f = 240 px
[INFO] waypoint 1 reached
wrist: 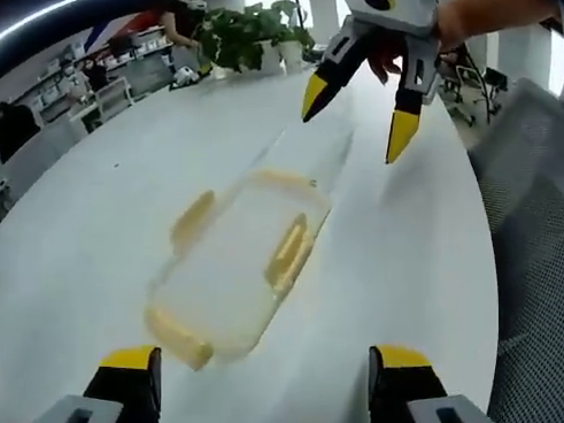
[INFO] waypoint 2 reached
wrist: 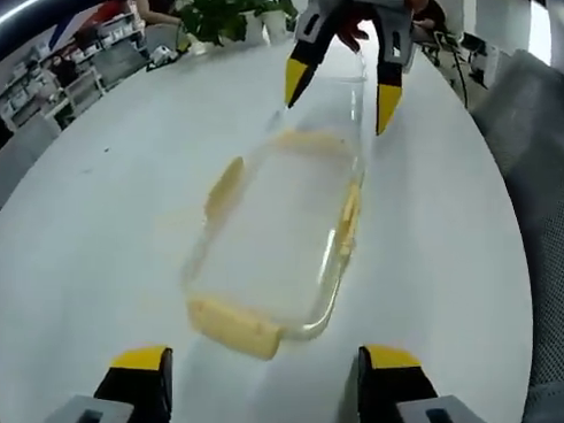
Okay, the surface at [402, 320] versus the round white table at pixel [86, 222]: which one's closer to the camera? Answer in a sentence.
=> The surface at [402, 320] sits closer.
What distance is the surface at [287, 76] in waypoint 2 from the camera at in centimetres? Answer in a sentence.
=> The depth is 21cm.
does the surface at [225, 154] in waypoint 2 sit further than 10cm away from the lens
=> Yes
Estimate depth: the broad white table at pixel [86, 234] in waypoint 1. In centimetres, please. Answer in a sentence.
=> I'd estimate 27cm.
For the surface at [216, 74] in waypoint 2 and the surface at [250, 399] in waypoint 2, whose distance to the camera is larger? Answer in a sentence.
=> The more distant is the surface at [216, 74] in waypoint 2.
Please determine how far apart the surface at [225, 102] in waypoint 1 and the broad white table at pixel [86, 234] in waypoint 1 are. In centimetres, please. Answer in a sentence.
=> The distance is about 43cm.
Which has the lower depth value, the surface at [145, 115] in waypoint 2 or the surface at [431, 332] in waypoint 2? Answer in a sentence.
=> It looks like the surface at [431, 332] in waypoint 2 is nearer.
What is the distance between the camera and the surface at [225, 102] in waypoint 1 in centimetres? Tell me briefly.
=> 55cm from the camera.
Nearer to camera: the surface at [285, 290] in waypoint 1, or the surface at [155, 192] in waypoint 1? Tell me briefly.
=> Looks like the surface at [285, 290] in waypoint 1.
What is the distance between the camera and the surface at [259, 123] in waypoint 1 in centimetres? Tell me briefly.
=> 41cm.
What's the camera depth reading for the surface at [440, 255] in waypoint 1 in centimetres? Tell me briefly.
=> 18cm, roughly.
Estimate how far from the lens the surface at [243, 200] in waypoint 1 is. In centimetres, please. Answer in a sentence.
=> It's roughly 26cm from the lens.
